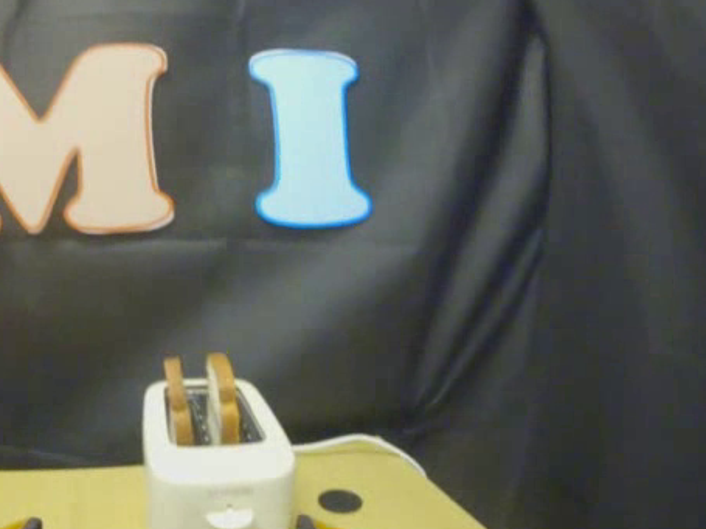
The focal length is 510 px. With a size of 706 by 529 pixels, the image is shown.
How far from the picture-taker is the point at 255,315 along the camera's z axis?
73.7cm

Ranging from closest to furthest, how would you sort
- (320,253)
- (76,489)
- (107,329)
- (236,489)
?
1. (236,489)
2. (76,489)
3. (107,329)
4. (320,253)

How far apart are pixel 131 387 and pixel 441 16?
95.2 centimetres

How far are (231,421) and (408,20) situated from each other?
2.712 feet

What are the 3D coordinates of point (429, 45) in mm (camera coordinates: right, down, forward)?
(175, -455, 843)

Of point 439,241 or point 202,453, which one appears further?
point 439,241

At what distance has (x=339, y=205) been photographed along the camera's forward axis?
0.776 m

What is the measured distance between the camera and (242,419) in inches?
18.32

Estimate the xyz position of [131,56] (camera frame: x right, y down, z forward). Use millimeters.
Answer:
(-303, -375, 648)

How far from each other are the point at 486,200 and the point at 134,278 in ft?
1.991

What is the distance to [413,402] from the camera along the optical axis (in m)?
0.825

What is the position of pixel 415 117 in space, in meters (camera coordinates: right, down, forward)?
(0.121, -0.282, 0.821)

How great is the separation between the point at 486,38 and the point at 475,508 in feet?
3.311

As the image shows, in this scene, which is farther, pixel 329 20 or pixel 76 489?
pixel 329 20

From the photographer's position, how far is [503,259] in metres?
0.857

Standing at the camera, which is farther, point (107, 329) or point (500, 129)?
point (500, 129)

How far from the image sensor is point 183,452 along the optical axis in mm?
358

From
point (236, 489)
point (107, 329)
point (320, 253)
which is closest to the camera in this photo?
point (236, 489)

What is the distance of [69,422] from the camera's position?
2.094 ft

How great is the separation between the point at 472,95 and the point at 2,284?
86.1 cm

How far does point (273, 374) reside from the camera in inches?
28.95

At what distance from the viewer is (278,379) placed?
2.419ft

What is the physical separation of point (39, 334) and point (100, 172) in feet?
0.954
